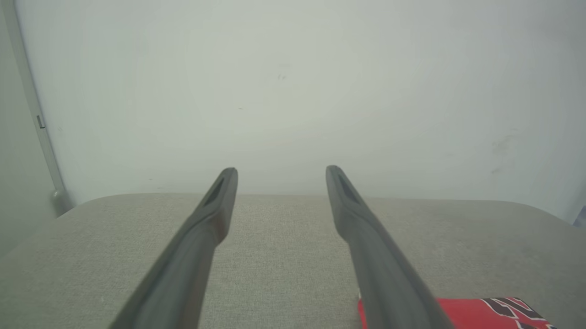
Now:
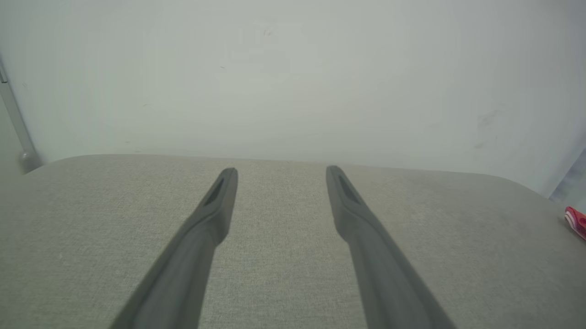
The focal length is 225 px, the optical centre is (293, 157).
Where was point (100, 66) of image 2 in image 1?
[130, 112]
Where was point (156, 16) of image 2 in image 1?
[181, 67]
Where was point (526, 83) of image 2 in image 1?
[535, 108]
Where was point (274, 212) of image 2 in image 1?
[296, 251]
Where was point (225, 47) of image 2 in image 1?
[243, 91]
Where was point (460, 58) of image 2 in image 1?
[466, 89]
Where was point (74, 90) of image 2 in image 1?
[105, 133]
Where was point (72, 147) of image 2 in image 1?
[99, 185]
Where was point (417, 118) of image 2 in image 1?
[428, 147]
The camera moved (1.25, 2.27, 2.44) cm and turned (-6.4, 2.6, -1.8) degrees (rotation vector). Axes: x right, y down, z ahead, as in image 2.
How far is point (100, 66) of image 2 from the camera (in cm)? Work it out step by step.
Match in image 1: (130, 112)
Lens distortion: too large to triangulate
Depth by eye ≈ 53.9 cm
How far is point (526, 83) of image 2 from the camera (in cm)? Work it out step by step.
Match in image 1: (535, 108)
Lens distortion: too large to triangulate
Depth by eye ≈ 67.1 cm
